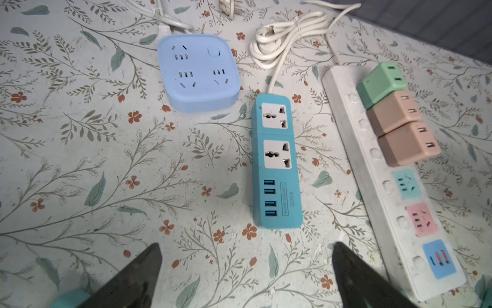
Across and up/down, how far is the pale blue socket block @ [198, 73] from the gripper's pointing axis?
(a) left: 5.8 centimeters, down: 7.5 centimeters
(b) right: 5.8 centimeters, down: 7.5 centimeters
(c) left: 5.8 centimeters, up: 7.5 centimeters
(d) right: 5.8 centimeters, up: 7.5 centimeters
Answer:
c
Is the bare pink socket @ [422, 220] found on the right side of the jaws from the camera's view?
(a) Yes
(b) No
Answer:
a
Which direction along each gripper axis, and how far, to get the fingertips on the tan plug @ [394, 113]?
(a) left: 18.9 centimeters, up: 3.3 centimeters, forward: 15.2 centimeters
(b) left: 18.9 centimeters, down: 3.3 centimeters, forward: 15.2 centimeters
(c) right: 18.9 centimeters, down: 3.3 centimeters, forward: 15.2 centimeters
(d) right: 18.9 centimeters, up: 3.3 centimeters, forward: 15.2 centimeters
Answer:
d
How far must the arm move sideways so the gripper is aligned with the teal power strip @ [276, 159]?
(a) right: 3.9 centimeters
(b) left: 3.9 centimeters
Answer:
a
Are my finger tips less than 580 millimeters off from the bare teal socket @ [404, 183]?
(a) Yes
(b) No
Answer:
a
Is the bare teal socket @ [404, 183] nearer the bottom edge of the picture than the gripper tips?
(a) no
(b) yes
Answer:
a
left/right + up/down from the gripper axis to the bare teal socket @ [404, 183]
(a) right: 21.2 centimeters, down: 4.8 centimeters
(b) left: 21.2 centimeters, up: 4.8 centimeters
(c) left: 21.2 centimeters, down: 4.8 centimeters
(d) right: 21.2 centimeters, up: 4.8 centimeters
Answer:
a
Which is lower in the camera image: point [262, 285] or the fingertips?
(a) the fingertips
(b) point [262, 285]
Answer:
b
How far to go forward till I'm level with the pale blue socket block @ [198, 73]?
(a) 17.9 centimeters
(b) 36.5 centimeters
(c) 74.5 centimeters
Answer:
a
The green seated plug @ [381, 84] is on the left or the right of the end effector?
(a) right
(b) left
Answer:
a
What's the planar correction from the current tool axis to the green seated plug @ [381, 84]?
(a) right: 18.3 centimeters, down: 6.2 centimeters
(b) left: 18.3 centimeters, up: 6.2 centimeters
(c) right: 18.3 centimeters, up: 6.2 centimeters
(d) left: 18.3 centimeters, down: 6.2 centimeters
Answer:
c
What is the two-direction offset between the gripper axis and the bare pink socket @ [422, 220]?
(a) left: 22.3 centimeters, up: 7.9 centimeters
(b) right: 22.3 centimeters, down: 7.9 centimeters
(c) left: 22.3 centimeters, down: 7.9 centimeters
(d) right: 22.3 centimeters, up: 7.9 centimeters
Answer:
b
